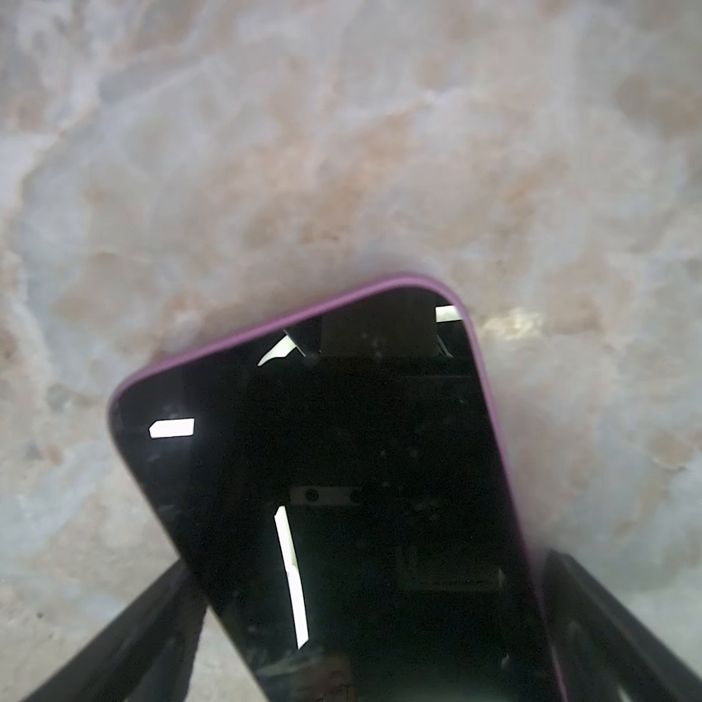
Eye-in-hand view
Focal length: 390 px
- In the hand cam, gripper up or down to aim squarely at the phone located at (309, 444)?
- up
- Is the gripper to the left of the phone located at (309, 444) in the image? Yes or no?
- no
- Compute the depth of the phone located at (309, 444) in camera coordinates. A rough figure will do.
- around 3 inches
